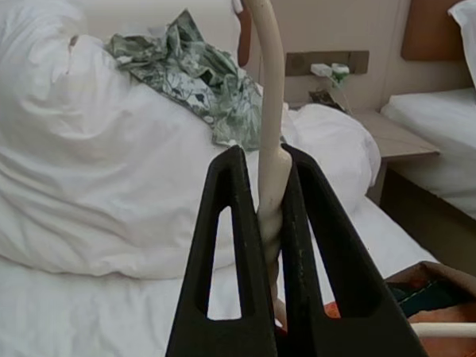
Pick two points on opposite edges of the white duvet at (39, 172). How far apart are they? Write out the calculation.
Physical size ≈ 44.8 cm
Edge pixels: (9, 258), (88, 36)
Size in pixels = √((88 − 9)² + (258 − 36)²) = 236 px
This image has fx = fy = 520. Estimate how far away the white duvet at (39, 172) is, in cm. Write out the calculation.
Depth = focal length × physical size / size in pixels = 520 × 44.8 / 236 = 98.7 cm
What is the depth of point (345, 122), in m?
1.31
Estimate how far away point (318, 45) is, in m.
1.90
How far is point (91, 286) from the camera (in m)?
0.91
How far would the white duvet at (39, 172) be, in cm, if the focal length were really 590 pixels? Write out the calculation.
Depth = focal length × physical size / size in pixels = 590 × 44.8 / 236 = 112.0 cm
